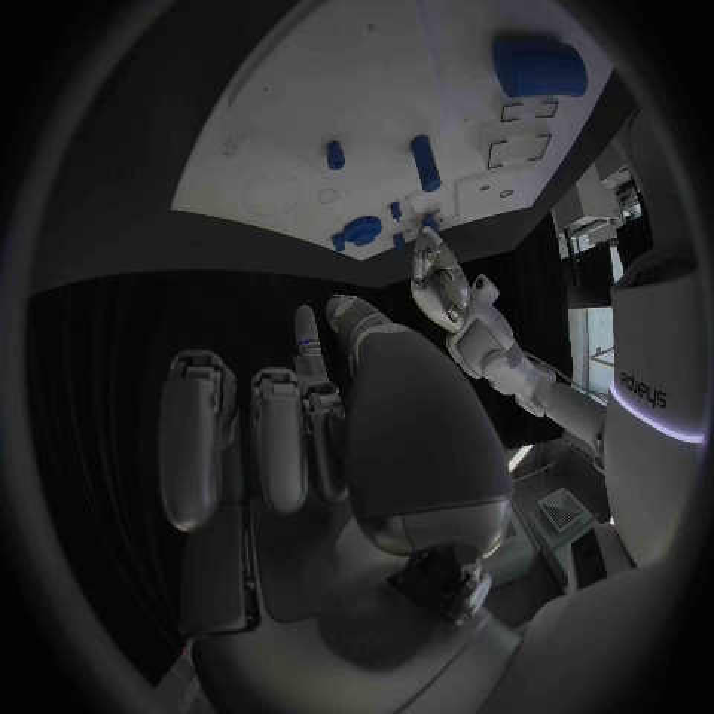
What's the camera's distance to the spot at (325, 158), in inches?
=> 5.1 in
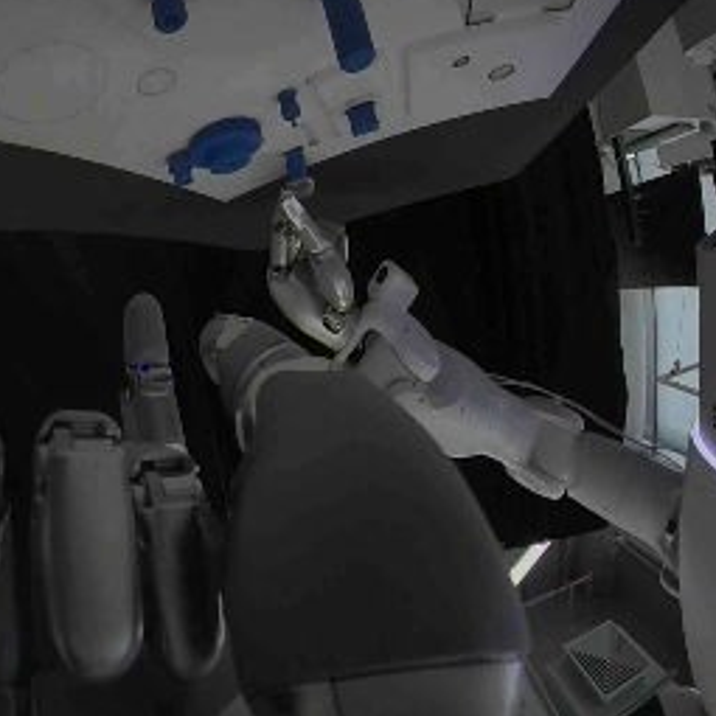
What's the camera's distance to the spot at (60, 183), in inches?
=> 8.8 in
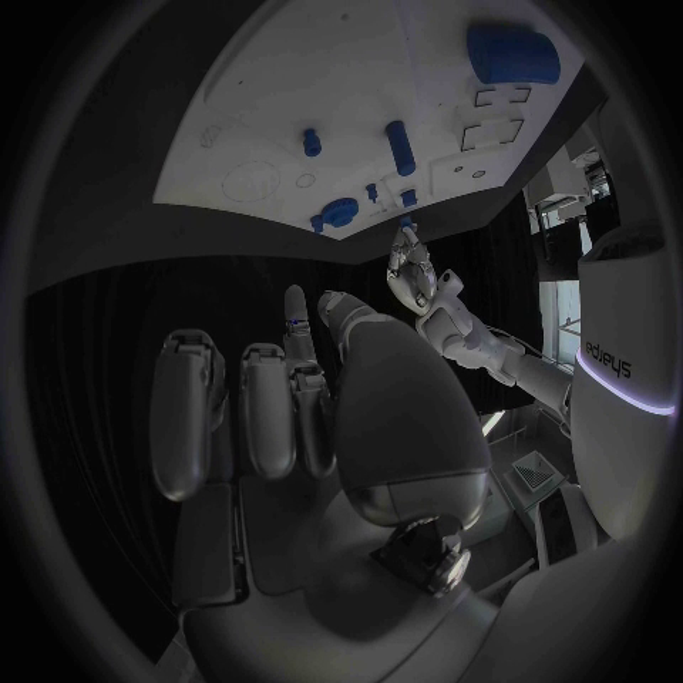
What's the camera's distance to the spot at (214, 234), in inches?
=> 9.0 in
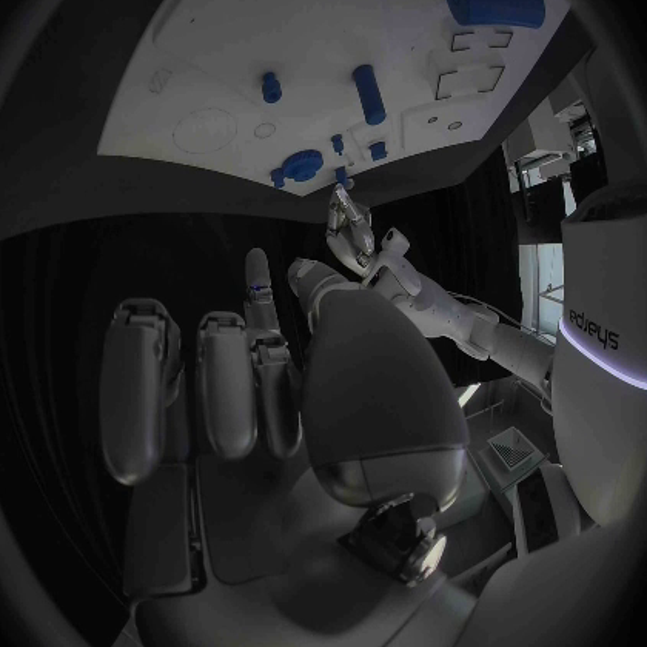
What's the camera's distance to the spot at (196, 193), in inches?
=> 9.7 in
